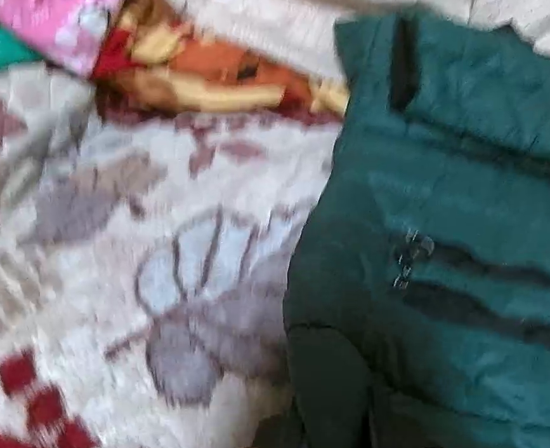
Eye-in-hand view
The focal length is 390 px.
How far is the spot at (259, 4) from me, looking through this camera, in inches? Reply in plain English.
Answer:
Around 17.7 inches.
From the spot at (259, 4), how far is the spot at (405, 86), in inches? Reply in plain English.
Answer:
Just about 10.7 inches.
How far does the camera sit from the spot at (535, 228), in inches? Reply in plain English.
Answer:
Roughly 8.5 inches from the viewpoint.
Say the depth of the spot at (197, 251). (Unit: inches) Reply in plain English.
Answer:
Depth: 9.1 inches.
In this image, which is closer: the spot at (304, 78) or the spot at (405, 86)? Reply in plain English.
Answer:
The spot at (405, 86) is the nearer one.
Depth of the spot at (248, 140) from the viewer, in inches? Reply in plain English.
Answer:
I'd say 13.4 inches.
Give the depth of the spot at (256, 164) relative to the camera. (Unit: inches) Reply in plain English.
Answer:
I'd say 11.9 inches.
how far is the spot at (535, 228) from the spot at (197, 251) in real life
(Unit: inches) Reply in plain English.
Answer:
About 8.5 inches.
